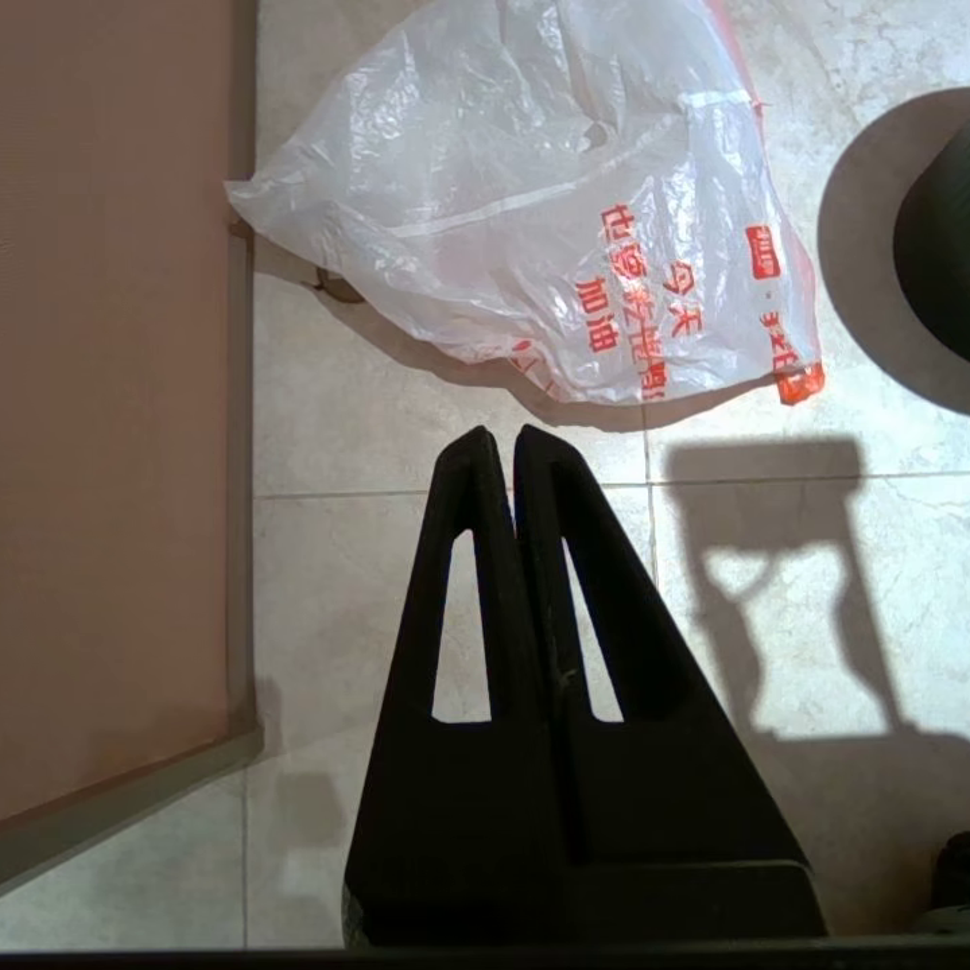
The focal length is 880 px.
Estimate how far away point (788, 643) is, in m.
0.645
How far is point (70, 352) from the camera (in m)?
0.413
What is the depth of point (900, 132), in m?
0.718
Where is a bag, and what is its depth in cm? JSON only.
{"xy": [519, 173], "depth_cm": 65.2}
